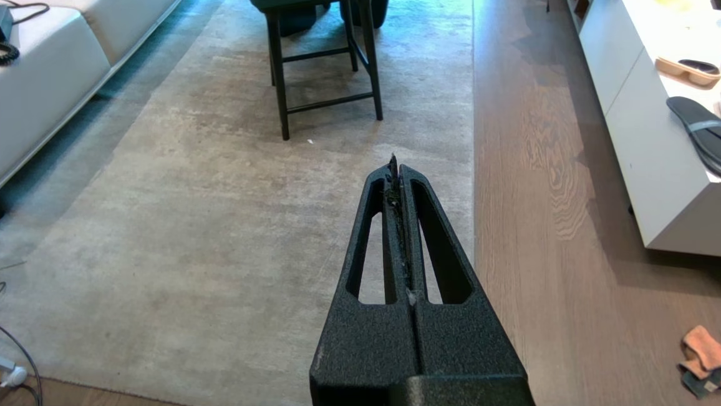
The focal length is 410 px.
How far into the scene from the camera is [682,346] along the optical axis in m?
1.104

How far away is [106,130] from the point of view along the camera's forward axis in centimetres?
171.8

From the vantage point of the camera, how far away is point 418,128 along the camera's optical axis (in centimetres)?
167.4

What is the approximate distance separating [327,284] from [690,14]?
4.998ft

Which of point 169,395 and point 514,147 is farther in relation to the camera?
point 514,147

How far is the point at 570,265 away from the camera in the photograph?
4.160 feet

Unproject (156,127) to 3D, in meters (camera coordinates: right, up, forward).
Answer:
(-0.869, 0.319, 1.721)

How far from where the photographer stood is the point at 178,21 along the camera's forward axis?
227.4 cm

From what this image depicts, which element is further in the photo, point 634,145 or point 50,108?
point 50,108

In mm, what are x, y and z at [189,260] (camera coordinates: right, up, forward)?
(-556, -186, 1318)

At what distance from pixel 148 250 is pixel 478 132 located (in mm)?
1303

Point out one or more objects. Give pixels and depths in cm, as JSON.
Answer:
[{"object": "cloth", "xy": [706, 360], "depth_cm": 102.9}]

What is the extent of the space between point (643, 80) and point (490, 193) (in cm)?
58.2

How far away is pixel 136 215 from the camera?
1436mm

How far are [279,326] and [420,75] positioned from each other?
51.44 inches

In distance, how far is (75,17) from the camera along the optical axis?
60.56 inches

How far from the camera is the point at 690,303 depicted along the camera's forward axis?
1178 mm

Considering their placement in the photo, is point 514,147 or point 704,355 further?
point 514,147
